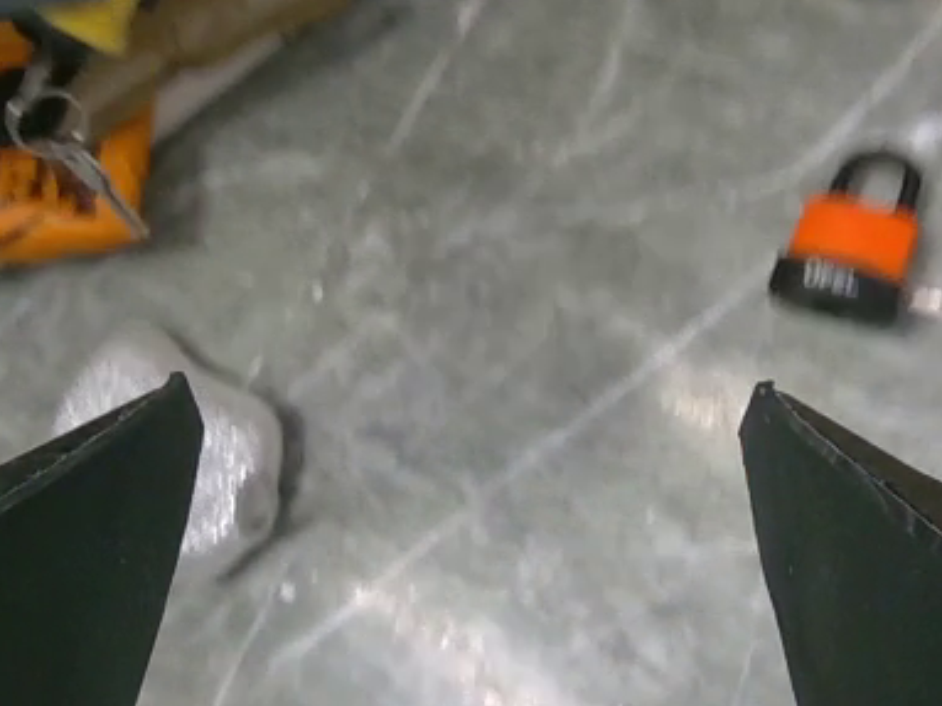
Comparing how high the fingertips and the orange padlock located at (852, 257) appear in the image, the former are lower.
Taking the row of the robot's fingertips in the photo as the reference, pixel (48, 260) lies above it.
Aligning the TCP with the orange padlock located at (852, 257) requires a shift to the right.
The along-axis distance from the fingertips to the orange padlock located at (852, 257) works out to 0.155m.
